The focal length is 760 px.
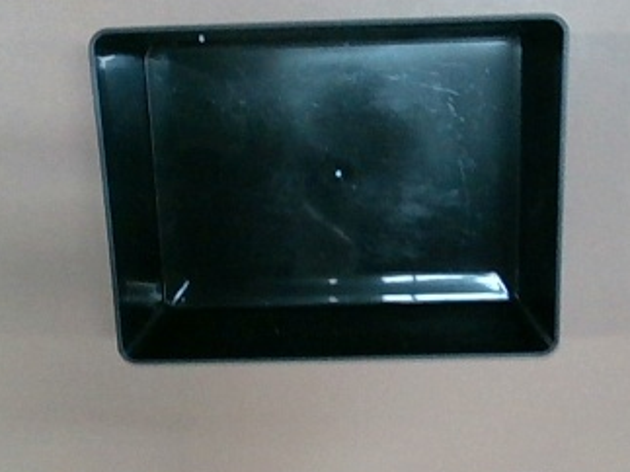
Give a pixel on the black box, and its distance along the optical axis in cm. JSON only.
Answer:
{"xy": [332, 166], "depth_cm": 62.3}

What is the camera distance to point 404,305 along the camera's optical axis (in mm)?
639

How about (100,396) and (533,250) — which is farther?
(100,396)

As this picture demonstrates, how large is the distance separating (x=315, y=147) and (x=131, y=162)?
14.6 centimetres

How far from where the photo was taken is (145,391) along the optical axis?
0.686 meters

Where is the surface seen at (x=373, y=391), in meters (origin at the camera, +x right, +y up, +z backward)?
(0.052, -0.136, -0.669)

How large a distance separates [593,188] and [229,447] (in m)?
0.393

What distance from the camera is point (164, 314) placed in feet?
2.133

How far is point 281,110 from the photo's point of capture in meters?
0.614

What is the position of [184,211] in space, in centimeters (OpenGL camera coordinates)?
(-11.0, 2.1, -64.2)

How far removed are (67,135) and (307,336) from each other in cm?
26.0

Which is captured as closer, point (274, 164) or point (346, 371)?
point (274, 164)

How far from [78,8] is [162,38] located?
0.317 ft

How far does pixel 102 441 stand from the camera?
2.304 ft

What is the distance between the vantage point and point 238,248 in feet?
2.122

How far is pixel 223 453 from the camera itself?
2.282 ft

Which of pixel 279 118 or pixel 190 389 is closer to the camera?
pixel 279 118

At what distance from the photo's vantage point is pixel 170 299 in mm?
661
